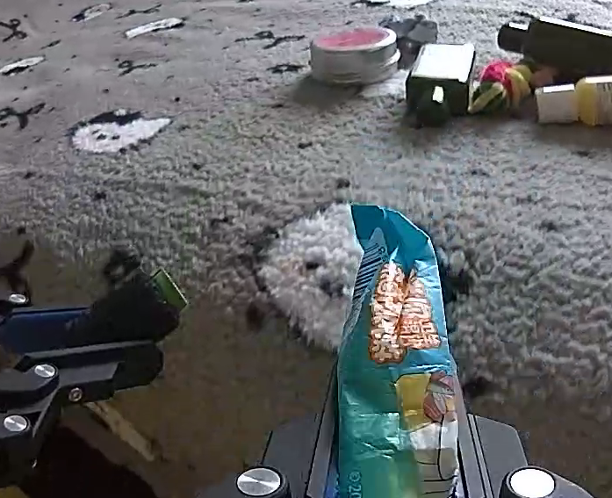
Operator: Quick one: how much further out is the spot at x=529, y=65 than the spot at x=590, y=269, in cm? Reply in plain English.
Robot: Compared with the spot at x=590, y=269, the spot at x=529, y=65 is farther from the lens by 13.4 cm.
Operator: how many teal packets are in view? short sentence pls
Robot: There is one teal packet.
Operator: Give me the depth of the spot at x=107, y=132. Report lengths in cm. Reply in plain English.
Robot: The spot at x=107, y=132 has a depth from the camera of 40.1 cm.
Operator: Please report the distance between the lens and the spot at x=28, y=198. Report lengths in cm. Reply in plain English.
Robot: The spot at x=28, y=198 lies at roughly 35.6 cm from the camera.
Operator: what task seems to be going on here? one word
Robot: Grasping
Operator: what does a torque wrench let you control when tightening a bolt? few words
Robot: How tightly it's turned
Operator: Depth to the blue snack wrapper @ x=400, y=375, please. Report lengths in cm. Reply in plain English.
Robot: The distance from the camera to the blue snack wrapper @ x=400, y=375 is 9.2 cm.
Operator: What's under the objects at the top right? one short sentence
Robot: They're lying on a grey patterned carpet.
